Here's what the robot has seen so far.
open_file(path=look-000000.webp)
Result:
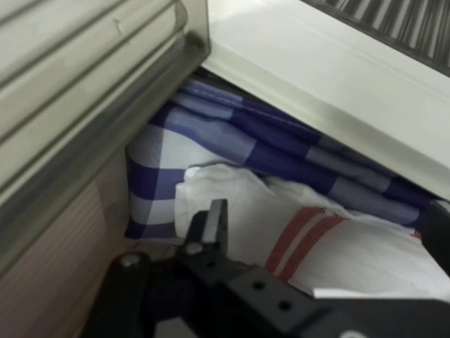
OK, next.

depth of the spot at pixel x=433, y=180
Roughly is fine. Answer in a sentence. That's 15 centimetres.
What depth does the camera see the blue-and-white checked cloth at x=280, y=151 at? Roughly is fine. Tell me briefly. Somewhere near 18 centimetres.
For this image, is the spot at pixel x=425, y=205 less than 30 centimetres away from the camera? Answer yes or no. yes
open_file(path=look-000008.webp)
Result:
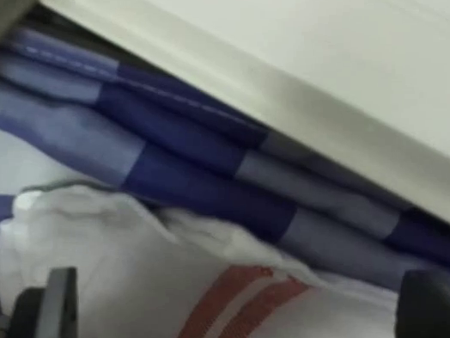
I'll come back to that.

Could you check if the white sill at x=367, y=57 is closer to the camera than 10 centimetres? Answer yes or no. no
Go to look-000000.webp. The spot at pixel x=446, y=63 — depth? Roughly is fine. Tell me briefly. Close to 19 centimetres.
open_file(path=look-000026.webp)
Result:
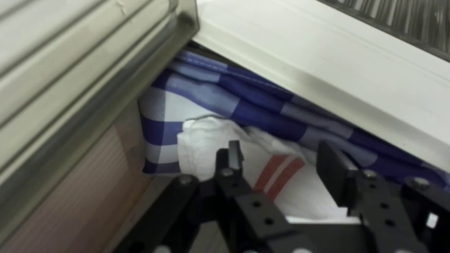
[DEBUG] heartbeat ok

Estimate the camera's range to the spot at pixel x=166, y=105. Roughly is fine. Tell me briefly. 19 centimetres.
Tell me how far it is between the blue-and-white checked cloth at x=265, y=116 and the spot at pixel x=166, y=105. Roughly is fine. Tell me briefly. Roughly 7 centimetres.
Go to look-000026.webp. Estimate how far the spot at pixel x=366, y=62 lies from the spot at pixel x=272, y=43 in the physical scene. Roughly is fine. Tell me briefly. About 6 centimetres.
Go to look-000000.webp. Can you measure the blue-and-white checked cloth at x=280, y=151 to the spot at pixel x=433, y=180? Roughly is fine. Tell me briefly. Just about 7 centimetres.
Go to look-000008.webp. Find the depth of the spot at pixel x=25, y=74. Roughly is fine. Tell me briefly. Estimated at 17 centimetres.
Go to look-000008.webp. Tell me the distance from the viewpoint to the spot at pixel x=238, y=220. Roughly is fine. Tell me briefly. Looks like 18 centimetres.
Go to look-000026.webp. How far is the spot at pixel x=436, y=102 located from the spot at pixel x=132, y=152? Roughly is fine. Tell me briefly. About 25 centimetres.
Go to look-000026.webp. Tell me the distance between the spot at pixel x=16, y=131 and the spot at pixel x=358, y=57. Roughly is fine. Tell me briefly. approx 17 centimetres
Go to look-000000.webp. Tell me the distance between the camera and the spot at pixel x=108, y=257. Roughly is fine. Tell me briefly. Around 33 centimetres.
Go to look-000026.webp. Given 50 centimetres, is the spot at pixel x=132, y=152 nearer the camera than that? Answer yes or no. yes
